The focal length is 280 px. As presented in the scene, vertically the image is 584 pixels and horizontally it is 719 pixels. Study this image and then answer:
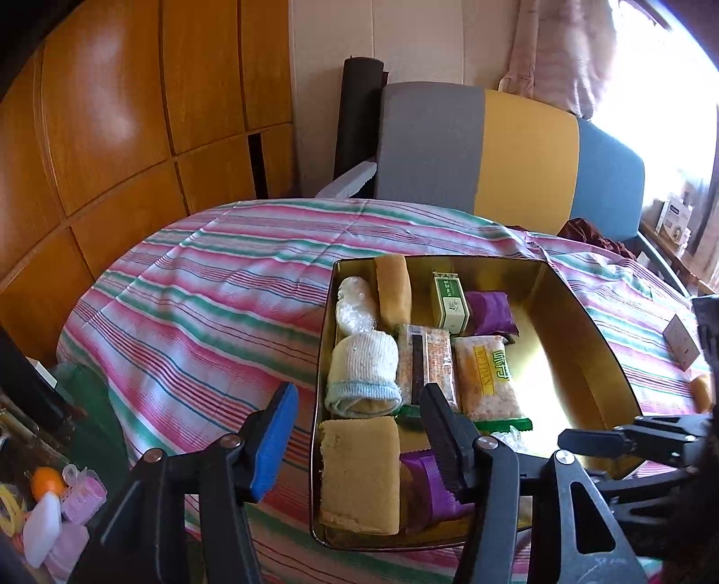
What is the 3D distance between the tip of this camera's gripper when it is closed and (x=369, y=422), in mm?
52

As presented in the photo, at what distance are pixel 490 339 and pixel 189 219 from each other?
69.4 cm

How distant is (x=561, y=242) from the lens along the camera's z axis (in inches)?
18.60

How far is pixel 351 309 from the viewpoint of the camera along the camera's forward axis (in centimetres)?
27.0

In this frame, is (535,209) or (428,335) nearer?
(428,335)

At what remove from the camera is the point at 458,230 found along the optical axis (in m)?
0.455

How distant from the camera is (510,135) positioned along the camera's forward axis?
69.1cm

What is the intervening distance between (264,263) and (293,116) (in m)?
1.145

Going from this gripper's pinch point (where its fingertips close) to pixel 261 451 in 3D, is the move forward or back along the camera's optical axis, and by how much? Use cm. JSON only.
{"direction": "back", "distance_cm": 5.6}

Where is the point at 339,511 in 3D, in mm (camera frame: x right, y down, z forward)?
(-9, 101, 115)

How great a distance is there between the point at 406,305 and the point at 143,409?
288 mm

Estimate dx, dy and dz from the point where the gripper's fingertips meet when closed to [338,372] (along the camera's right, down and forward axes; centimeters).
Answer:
(-1.4, 0.9, 7.3)

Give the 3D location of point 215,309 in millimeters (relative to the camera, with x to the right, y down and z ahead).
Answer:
(-183, -6, 322)

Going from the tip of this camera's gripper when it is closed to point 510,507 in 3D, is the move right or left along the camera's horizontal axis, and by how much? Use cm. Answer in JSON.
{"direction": "right", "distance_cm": 3.7}

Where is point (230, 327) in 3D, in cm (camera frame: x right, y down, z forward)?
(-14.8, 1.6, 29.8)

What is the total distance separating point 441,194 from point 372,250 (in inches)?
25.51

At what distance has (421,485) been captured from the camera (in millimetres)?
138

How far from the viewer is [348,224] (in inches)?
18.75

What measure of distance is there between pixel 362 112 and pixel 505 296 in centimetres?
98.3

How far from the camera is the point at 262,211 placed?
1.804ft

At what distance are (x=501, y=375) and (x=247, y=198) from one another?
1.100 meters

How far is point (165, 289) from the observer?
355 mm

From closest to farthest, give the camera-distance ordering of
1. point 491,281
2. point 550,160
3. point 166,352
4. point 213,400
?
point 213,400 → point 166,352 → point 491,281 → point 550,160

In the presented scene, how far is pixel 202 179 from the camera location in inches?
28.74

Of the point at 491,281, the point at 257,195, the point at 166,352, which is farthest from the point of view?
the point at 257,195

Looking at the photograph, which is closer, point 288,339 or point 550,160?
point 288,339

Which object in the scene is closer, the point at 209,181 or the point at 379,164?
the point at 209,181
